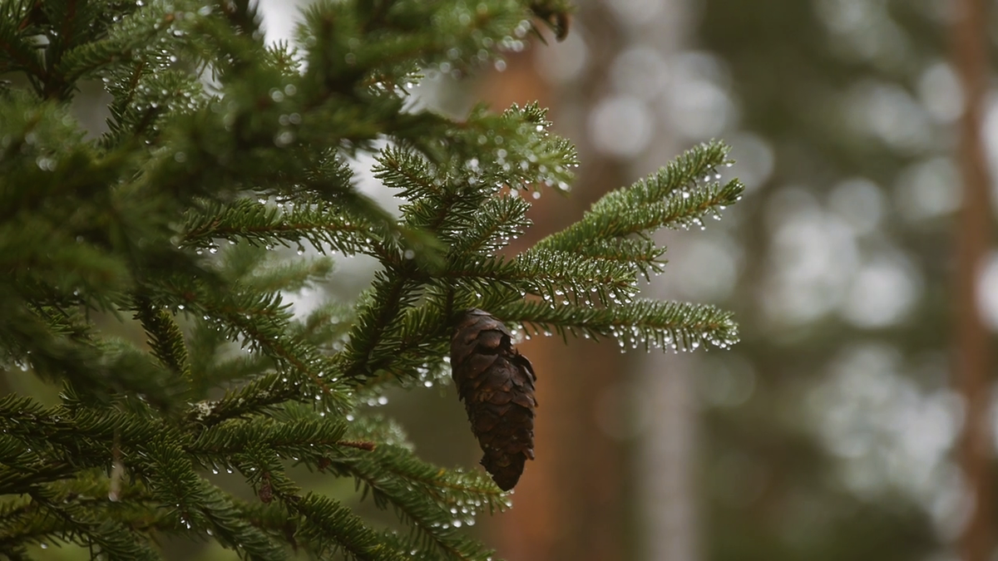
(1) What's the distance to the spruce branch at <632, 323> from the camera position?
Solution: 63.0 centimetres
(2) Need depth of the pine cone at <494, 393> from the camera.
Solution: 59.0 centimetres
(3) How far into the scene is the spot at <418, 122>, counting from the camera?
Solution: 48.2 centimetres
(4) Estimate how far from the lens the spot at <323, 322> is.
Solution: 79.2 centimetres
